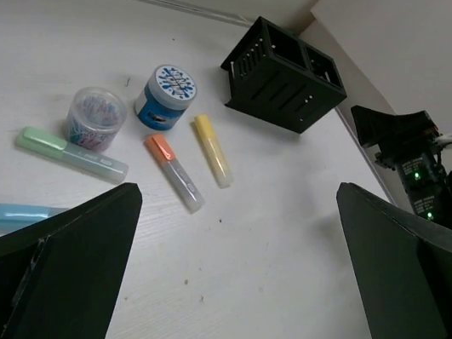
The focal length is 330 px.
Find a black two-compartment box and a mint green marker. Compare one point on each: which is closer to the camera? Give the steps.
Black two-compartment box: pixel (285, 83), depth ≈ 57.4 cm
Mint green marker: pixel (31, 139), depth ≈ 35.2 cm
Compare the depths: 35.2 < 57.4
Closer to the camera: mint green marker
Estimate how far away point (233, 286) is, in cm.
42.3
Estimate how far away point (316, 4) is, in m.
0.915
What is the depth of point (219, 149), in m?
0.513
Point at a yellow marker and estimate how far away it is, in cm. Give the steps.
Location: (213, 152)
Edges: (198, 115), (228, 187)
Size in the image = √((228 - 198)² + (187 - 115)²) = 78 px
Physical size ≈ 12.1 cm
Depth = focal length × physical size / size in the image = 330 × 12.1 / 78 = 51.2 cm
